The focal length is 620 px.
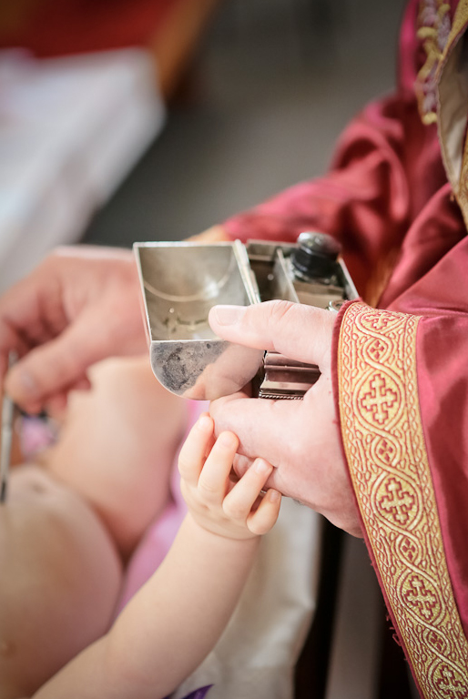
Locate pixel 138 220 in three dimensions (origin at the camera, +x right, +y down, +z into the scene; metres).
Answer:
(-0.15, -0.20, 0.99)

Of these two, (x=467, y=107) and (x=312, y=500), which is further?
(x=467, y=107)

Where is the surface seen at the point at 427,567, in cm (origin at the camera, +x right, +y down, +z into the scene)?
(10, 11, 32)

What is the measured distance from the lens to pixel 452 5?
0.48m

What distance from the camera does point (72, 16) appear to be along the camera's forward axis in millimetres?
1804

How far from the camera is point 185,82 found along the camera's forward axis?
1.51 metres

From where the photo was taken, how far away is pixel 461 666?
327 mm

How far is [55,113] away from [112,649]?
122 centimetres

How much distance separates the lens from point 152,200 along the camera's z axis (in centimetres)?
104

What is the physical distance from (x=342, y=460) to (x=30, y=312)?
38 centimetres

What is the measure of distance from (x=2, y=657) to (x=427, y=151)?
558 mm

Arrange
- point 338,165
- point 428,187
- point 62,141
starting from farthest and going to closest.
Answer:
1. point 62,141
2. point 338,165
3. point 428,187

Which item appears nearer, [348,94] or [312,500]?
[312,500]

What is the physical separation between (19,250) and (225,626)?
79 centimetres

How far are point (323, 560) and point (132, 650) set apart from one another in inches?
8.5

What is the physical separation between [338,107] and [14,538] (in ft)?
3.74

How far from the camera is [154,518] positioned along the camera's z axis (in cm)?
64

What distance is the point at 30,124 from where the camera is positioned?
1347mm

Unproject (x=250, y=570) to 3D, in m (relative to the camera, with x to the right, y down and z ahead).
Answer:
(0.01, 0.16, 0.44)

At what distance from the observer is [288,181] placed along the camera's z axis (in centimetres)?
120

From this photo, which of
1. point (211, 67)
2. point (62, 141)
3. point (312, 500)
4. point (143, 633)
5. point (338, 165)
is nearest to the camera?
point (312, 500)

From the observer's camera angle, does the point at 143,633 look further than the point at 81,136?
No

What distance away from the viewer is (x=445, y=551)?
0.31 meters
